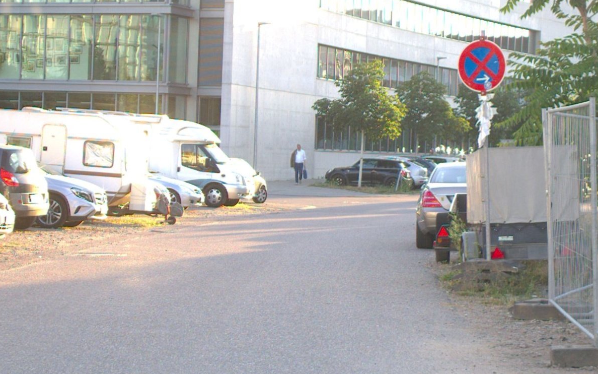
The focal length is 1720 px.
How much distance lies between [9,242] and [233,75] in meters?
49.7

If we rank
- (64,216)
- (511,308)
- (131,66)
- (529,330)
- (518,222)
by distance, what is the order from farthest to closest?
(131,66) → (64,216) → (518,222) → (511,308) → (529,330)

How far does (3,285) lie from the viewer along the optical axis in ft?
62.8

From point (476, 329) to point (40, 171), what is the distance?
56.8 feet

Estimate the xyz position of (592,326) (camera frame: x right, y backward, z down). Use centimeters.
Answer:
(236, -1392, 111)

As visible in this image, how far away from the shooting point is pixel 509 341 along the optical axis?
1453cm

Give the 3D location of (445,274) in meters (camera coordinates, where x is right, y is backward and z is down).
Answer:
(1.93, -22.73, 1.14)

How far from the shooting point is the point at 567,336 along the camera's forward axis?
1490cm

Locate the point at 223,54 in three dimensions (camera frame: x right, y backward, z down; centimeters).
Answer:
(-339, -7734, -592)

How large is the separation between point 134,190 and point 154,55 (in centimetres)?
3756

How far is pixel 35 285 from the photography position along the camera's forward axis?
63.7 ft

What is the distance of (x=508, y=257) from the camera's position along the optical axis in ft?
66.6

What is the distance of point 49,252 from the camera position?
2578 cm

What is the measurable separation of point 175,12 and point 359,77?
8.49 m

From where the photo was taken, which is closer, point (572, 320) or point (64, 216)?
point (572, 320)

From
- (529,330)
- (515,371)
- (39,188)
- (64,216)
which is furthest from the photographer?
(64,216)

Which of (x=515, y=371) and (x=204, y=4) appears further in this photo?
(x=204, y=4)

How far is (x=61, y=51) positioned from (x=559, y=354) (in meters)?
66.0

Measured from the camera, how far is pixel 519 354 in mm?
13699

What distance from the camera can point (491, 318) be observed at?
1650 cm

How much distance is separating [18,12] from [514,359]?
2662 inches

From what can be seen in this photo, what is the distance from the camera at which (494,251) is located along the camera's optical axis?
20729 mm
